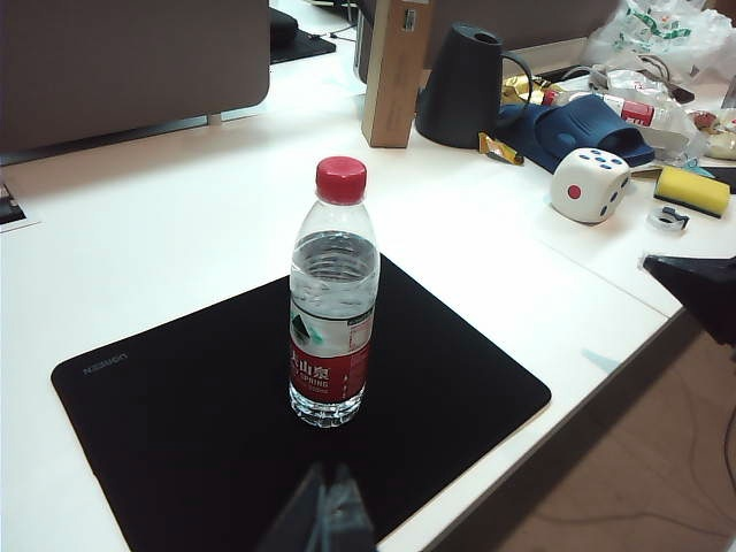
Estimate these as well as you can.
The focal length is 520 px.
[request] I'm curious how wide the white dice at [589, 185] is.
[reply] 10.1 centimeters.
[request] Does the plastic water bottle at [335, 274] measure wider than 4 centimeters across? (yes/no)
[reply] Yes.
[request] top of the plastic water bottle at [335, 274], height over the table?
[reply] 22.6 centimeters.
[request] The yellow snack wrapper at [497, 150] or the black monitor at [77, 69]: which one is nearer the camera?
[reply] The black monitor.
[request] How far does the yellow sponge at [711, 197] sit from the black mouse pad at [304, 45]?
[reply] 89.0 centimeters.
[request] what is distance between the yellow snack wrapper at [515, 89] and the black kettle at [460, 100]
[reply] 21.4 centimeters.
